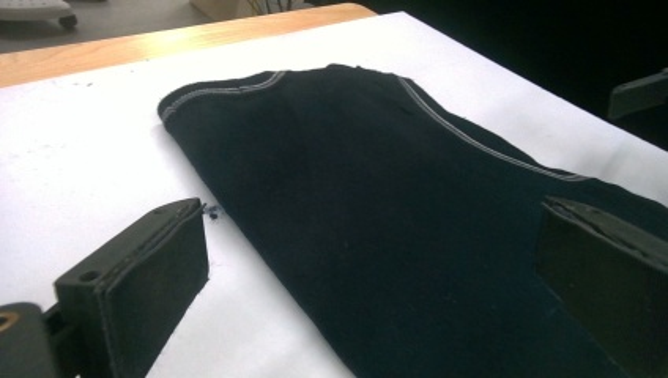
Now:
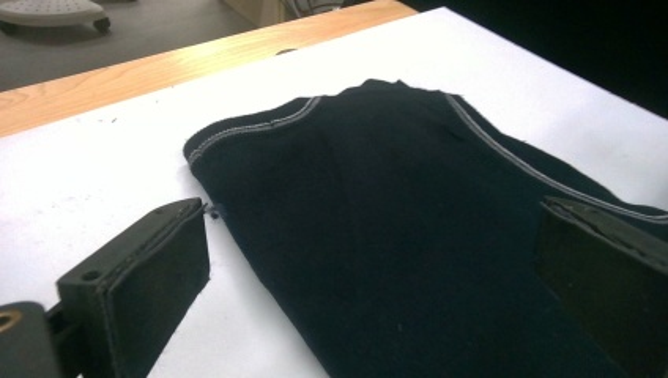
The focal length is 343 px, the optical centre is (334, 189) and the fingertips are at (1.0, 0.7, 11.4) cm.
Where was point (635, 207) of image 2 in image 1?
[551, 169]
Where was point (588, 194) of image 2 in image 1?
[521, 160]
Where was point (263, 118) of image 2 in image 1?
[233, 84]
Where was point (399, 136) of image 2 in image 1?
[355, 106]
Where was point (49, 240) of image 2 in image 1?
[26, 179]
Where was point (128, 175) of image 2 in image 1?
[103, 130]
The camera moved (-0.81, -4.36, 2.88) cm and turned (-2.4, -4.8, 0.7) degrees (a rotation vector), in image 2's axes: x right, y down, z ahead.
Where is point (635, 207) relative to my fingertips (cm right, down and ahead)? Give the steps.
Match in image 1: (551, 169)
Lens distortion: small
Without the rotation = (551, 169) rotated by (2.4, 4.8, -0.7) degrees = (594, 150)
Disparity in y = 150 − 207 = -57 px
Pixels from centre = 150 − 189 = -39 px
Depth = (focal length × move down − pixels from centre × move ahead) ÷ disparity = (343 × (-4.36) − (-39) × 2.88) ÷ (-57) = (-1495.48 − (-112.32)) ÷ (-57) = -1383.16 ÷ (-57) = 24.3 cm
Right of the camera ≈ 21.6 cm
Down from the camera ≈ 1.3 cm
Offset = (right, down, depth) − fingertips = (21.6, 1.3, 24.3) − (1.0, 0.7, 11.4) = (20.6, 0.6, 12.9) cm
If I closed now, would that point be between the fingertips? no
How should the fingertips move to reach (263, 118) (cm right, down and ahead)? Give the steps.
Match in image 1: (233, 84)
Lens distortion: small
Without the rotation = (233, 84) rotated by (2.4, 4.8, -0.7) degrees = (261, 72)
Disparity in y = 72 − 118 = -46 px
Pixels from centre = 72 − 189 = -117 px
Depth = (focal length × move down − pixels from centre × move ahead) ÷ disparity = (343 × (-4.36) − (-117) × 2.88) ÷ (-46) = (-1495.48 − (-336.96)) ÷ (-46) = -1158.52 ÷ (-46) = 25.2 cm
Right of the camera = (x − centre x) × depth ÷ focal length = (263 − 334) × 25.2 ÷ 343 = -5.2 cm
Down from the camera = (y − centre y) × depth ÷ focal length = (118 − 189) × 25.2 ÷ 343 = -5.2 cm
Offset = (right, down, depth) − fingertips = (-5.2, -5.2, 25.2) − (1.0, 0.7, 11.4) = (-6.2, -5.9, 13.8) cm
If I closed now, would that point be between the fingertips? no
